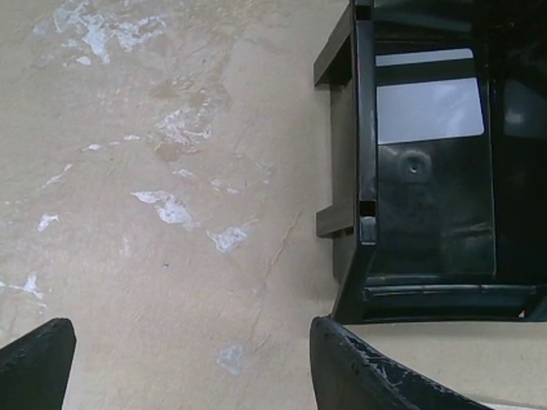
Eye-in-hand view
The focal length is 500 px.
- TCP advance needed to reach the white card at pixel (x=431, y=105): 0.182 m
- hand lateral shift for the white card at pixel (x=431, y=105): 0.138 m to the right
